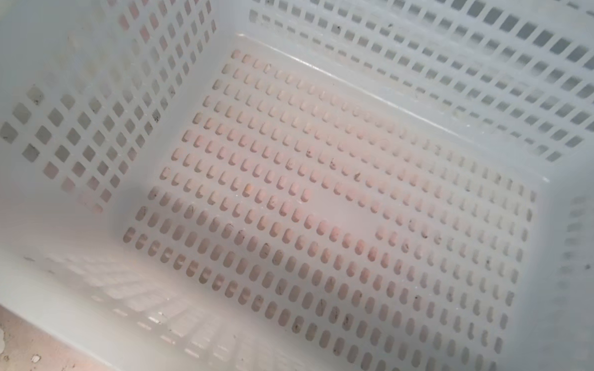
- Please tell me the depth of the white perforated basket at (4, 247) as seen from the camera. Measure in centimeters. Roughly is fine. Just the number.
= 11
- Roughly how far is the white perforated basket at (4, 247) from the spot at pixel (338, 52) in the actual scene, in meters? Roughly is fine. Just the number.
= 0.25
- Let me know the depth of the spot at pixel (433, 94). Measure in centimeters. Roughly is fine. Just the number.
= 28
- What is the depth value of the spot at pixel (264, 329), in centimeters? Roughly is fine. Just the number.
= 21
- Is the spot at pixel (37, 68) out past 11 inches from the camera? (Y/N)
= N.
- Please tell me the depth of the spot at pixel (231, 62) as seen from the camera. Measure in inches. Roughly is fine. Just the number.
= 11
